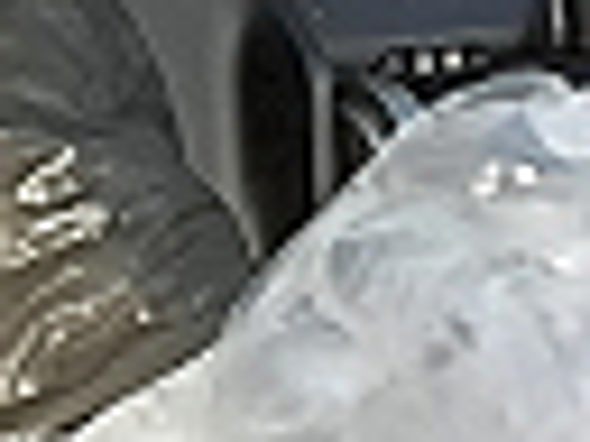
Out of the spot at (x=106, y=317) and the spot at (x=253, y=133), which is closer in? Tell me briefly.
The spot at (x=106, y=317), by the look of it.
I'd like to know how much farther the spot at (x=253, y=41) is than the spot at (x=364, y=96) from where the camera is. Tell me briefly.
53 millimetres farther.
Camera-to-spot at (x=87, y=280) range? Tell me briefly.
The depth is 134 millimetres.
distance camera the spot at (x=336, y=78)
Tell me briefly.
About 345 millimetres from the camera.
